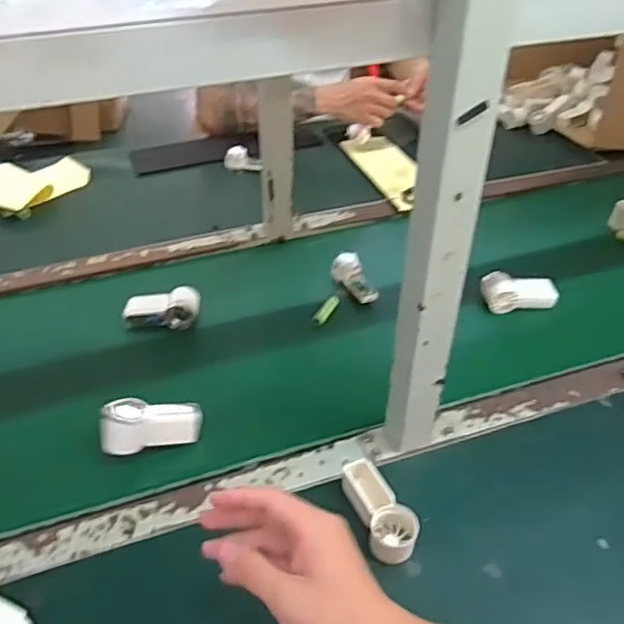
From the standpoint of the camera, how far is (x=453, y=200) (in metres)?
0.47

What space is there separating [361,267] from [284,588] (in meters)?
0.56

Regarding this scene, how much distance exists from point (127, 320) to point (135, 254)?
0.16 m

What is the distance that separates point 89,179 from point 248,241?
0.36 meters

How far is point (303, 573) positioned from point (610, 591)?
0.36m

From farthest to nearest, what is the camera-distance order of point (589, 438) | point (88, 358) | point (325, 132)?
point (325, 132) → point (88, 358) → point (589, 438)

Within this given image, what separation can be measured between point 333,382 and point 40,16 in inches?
24.71

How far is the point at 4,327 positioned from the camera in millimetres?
826

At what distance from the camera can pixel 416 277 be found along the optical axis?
52.1 cm

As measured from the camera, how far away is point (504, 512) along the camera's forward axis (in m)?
0.67

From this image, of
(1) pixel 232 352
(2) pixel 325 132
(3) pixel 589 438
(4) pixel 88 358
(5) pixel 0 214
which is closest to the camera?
(3) pixel 589 438

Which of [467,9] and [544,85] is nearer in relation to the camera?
[467,9]

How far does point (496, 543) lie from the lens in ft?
2.15

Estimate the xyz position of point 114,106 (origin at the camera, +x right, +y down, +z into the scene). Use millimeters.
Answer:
(-877, -913, 2708)

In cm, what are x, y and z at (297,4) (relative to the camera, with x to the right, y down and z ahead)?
(-0.9, -18.1, 35.9)

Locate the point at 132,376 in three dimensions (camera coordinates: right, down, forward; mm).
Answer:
(-233, 83, 798)

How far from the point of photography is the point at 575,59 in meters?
1.46

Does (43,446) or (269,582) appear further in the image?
(43,446)

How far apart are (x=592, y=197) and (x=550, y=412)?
0.52 meters

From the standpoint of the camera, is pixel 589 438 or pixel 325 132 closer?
pixel 589 438

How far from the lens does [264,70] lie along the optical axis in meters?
0.45

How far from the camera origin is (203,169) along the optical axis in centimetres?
113.4

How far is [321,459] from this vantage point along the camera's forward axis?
64.2 cm
